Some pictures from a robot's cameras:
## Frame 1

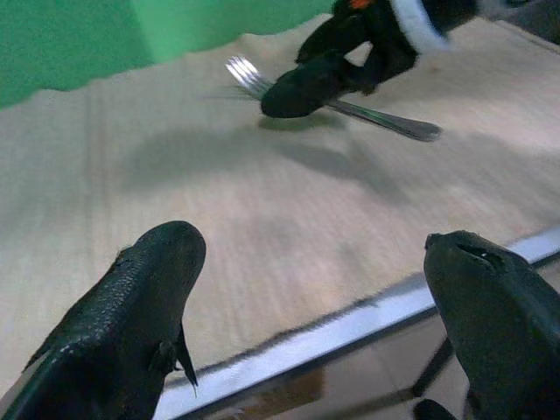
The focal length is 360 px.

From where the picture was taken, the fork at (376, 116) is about 27.9cm away.
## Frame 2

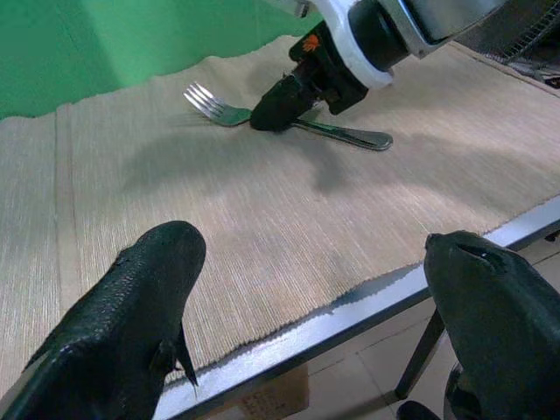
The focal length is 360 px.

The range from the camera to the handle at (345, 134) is 29.2cm.
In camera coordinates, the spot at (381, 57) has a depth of 21.4cm.
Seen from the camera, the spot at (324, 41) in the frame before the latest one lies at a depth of 24.0cm.
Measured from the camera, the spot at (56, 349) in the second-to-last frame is 5.5cm away.
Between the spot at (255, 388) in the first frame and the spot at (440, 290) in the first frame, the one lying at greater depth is the spot at (255, 388) in the first frame.
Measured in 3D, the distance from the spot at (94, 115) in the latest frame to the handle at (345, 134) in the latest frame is 24.9cm.
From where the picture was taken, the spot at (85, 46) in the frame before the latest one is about 34.5cm away.
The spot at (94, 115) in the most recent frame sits 35.4cm from the camera.
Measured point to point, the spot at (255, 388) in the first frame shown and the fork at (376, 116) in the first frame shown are 21.1cm apart.
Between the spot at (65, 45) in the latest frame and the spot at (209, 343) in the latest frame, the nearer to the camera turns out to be the spot at (209, 343) in the latest frame.
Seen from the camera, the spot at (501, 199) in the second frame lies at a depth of 24.0cm.
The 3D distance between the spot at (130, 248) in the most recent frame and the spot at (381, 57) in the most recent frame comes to 19.3cm.
